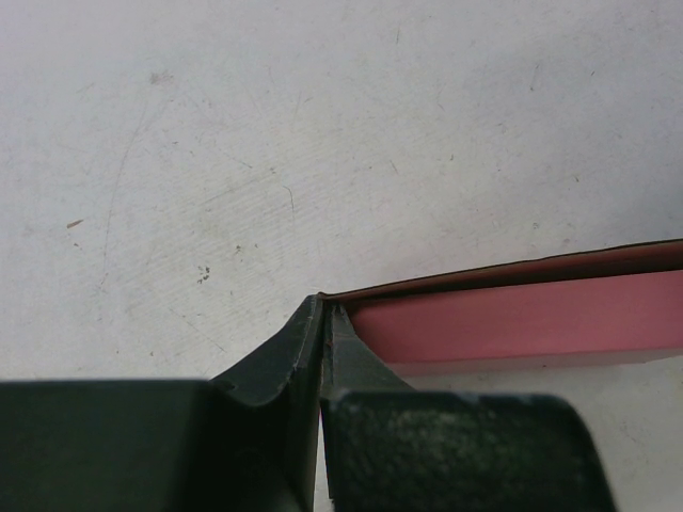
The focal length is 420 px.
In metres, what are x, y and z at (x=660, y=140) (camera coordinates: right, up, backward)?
(0.185, 0.070, -0.239)

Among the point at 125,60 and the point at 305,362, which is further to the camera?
the point at 125,60

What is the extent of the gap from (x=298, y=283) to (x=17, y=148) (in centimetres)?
25.9

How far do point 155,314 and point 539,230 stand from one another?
232mm

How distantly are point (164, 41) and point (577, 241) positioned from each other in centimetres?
33.6

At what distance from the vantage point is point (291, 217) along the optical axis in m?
0.263

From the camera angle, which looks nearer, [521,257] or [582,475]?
[582,475]

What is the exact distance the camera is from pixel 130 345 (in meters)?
0.253

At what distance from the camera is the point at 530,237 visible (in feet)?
0.766

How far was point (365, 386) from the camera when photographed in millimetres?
75

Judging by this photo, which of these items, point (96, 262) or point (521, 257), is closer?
point (521, 257)

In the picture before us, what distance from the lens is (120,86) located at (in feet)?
1.069

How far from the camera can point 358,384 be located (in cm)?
7.6

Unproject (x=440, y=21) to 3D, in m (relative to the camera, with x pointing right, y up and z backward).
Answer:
(0.071, 0.169, -0.294)

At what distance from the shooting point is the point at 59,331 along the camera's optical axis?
26.5 centimetres

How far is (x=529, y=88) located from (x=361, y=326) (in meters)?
0.211

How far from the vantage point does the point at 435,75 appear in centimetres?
28.0

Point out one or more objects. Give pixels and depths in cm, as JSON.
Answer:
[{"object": "box", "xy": [534, 320], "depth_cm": 13.7}]
